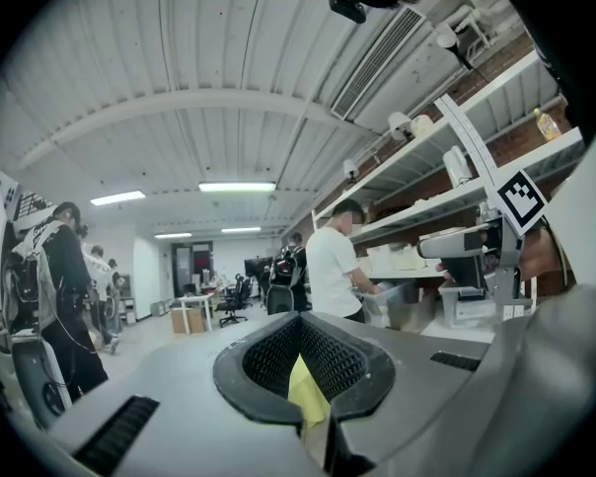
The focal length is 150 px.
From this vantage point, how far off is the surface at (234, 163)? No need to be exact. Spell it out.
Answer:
Seven feet.
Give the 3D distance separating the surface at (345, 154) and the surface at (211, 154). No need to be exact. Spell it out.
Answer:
Seven feet.
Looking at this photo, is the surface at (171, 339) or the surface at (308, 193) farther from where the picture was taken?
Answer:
The surface at (308, 193).
